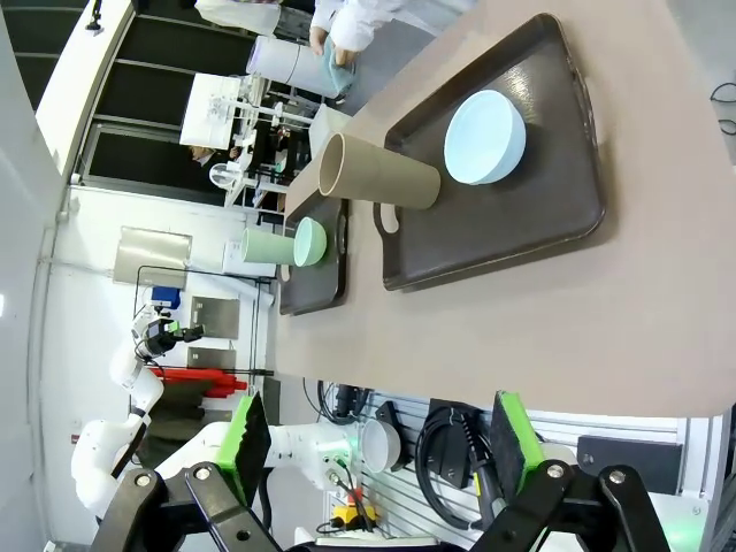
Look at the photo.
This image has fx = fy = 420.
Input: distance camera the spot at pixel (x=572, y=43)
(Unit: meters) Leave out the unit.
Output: 0.390
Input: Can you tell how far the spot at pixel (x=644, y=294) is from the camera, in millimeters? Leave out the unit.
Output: 314
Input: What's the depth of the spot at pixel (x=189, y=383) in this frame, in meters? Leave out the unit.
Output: 3.735
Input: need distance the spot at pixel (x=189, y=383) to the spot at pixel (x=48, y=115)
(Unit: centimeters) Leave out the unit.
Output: 304.1
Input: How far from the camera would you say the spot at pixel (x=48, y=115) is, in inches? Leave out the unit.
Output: 116.3
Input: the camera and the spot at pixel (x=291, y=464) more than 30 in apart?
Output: Yes.
